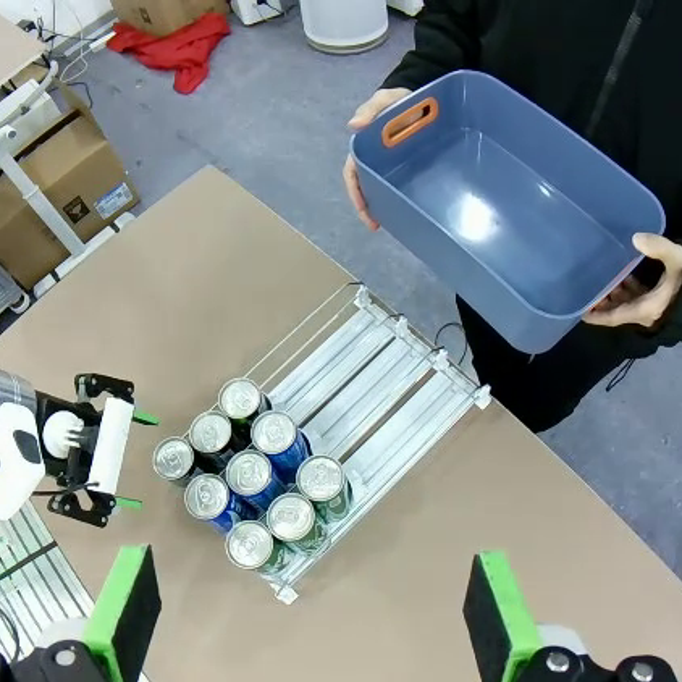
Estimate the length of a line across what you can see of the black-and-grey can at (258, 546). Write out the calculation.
Physical span ≈ 4.8 cm
Opposite edges: (238, 566), (271, 535)
Apparent span = sqrt((271 - 238)^2 + (566 - 535)^2) = 45 px
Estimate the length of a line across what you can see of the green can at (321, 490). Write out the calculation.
Physical span ≈ 4.6 cm
Opposite edges: (309, 500), (344, 475)
Apparent span = sqrt((344 - 309)^2 + (500 - 475)^2) = 43 px
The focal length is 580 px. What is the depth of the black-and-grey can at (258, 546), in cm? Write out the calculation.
Depth = focal length * physical span / apparent span = 580 * 4.8 / 45 = 61.9 cm
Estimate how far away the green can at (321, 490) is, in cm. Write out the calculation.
Depth = focal length * physical span / apparent span = 580 * 4.6 / 43 = 62.0 cm
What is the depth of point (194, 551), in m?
0.751
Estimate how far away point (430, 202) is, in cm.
61.6
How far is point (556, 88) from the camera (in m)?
0.520
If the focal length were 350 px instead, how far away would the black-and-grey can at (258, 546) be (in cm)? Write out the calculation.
Depth = focal length * physical span / apparent span = 350 * 4.8 / 45 = 37.3 cm
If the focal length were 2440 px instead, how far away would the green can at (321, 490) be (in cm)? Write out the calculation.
Depth = focal length * physical span / apparent span = 2440 * 4.6 / 43 = 261.0 cm
